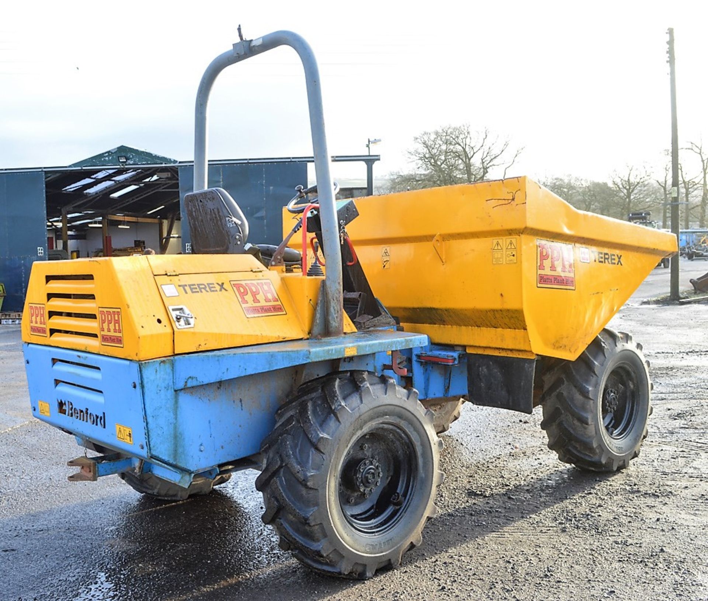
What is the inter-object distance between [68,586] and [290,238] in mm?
2139

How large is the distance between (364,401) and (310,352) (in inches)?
14.4

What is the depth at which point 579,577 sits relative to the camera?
321cm

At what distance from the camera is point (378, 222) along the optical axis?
447 cm

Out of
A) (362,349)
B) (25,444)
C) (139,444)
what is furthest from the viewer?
(25,444)

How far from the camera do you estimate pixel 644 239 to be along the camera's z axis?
4953 millimetres

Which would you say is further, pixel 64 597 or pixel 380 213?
pixel 380 213

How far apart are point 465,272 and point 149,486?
2410mm

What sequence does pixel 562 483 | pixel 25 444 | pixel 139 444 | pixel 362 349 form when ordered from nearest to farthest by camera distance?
pixel 139 444 < pixel 362 349 < pixel 562 483 < pixel 25 444

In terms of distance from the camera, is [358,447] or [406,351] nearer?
[358,447]

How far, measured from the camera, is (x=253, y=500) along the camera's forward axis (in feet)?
14.4

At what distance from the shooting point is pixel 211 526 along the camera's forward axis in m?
3.98

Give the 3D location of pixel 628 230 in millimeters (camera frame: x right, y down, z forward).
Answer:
(2005, -514, 4766)

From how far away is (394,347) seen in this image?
3471 millimetres

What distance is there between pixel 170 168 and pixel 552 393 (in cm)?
1426

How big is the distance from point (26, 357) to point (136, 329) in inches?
50.4

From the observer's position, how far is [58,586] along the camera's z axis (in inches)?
129

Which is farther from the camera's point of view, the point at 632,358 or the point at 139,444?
the point at 632,358

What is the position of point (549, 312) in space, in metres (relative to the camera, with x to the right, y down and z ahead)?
(1.22, 0.08, 4.07)

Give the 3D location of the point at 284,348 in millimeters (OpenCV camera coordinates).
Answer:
(-323, 223, 3025)

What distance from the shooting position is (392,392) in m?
3.29

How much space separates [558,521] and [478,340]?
1.19 meters

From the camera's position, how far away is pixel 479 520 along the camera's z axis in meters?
3.97
